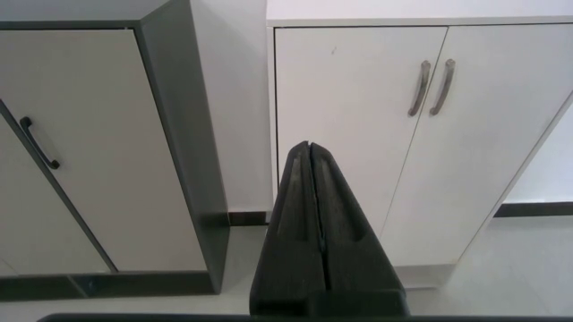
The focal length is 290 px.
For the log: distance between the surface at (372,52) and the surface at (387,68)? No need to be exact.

4 cm

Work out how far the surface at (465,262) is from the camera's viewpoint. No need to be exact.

93 cm

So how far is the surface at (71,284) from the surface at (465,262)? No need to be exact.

118 cm

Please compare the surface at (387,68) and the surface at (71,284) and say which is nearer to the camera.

The surface at (387,68)

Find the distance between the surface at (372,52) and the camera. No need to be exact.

41 cm

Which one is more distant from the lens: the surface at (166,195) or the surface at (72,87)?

The surface at (166,195)

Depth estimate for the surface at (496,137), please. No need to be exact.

52 cm

